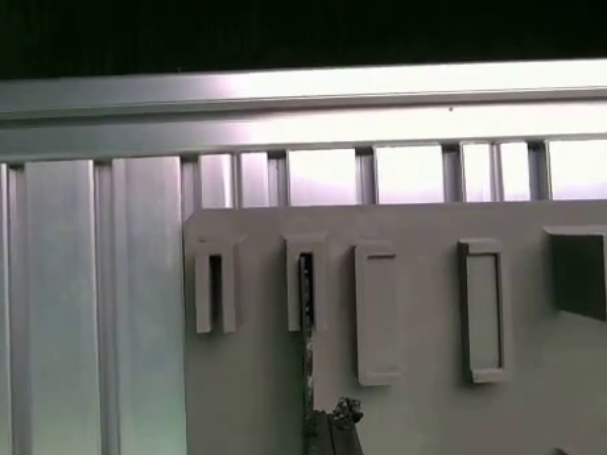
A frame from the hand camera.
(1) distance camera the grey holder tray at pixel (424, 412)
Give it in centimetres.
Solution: Somewhere near 23.1 centimetres.
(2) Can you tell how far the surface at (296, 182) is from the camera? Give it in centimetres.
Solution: I'd say 23.5 centimetres.
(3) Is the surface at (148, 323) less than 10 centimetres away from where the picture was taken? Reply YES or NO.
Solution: NO
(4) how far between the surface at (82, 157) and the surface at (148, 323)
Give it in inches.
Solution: That's roughly 3.2 inches.
